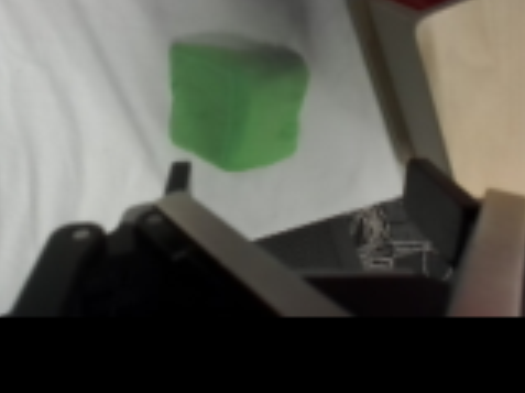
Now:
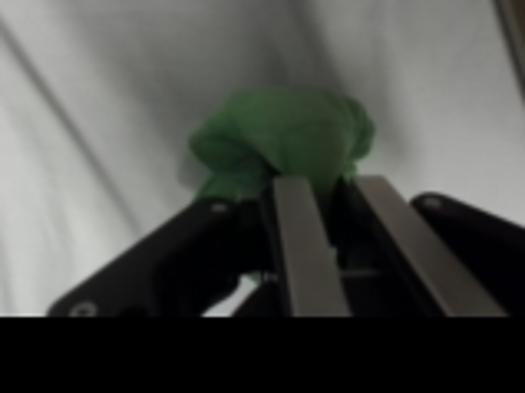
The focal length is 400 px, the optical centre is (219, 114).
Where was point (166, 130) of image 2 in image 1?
[153, 103]
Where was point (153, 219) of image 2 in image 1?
[139, 162]
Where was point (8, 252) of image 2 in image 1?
[39, 177]
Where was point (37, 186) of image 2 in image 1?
[65, 133]
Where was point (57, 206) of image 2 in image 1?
[76, 147]
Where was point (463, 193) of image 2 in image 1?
[341, 161]
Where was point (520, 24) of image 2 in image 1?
[372, 58]
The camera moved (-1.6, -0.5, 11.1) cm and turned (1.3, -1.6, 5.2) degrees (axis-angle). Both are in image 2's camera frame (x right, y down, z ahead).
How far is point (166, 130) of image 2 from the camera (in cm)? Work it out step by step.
Match in image 1: (153, 103)
Lens distortion: small
Without the rotation = (153, 103) rotated by (-1.3, 1.6, -5.2) degrees = (164, 118)
Disparity in y = 118 - 130 = -12 px
Pixels from centre = 118 - 114 = 4 px
Depth = (focal length * move down - pixels from centre * move ahead) / disparity = (400 * (-0.5) - 4 * 11.1) / (-12) = (-200 - 44.4) / (-12) = -244.4 / (-12) = 20.4 cm
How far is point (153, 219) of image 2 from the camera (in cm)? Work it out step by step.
Match in image 1: (139, 162)
Lens distortion: small
Without the rotation = (139, 162) rotated by (-1.3, 1.6, -5.2) degrees = (155, 178)
Disparity in y = 178 - 219 = -41 px
Pixels from centre = 178 - 114 = 64 px
Depth = (focal length * move down - pixels from centre * move ahead) / disparity = (400 * (-0.5) - 64 * 11.1) / (-41) = (-200 - 710.4) / (-41) = -910.4 / (-41) = 22.2 cm
